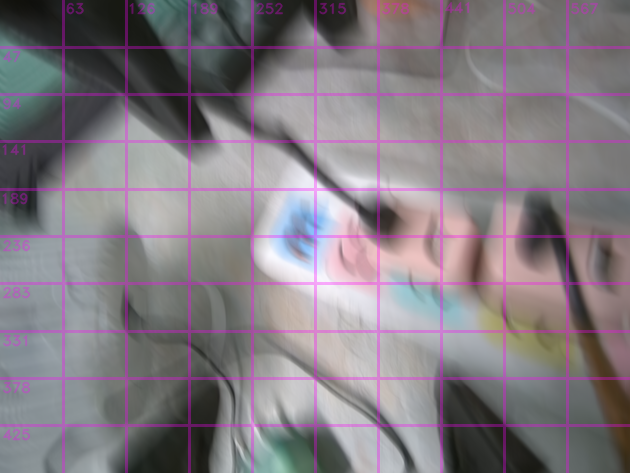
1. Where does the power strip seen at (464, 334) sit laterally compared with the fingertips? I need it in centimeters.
6.5 cm to the right
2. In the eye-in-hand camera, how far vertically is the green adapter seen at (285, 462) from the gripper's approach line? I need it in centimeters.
8.8 cm down
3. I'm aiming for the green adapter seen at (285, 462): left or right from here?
Left
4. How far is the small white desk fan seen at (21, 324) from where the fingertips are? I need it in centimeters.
15.1 cm
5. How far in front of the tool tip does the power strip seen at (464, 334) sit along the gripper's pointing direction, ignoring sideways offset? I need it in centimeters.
4.2 cm
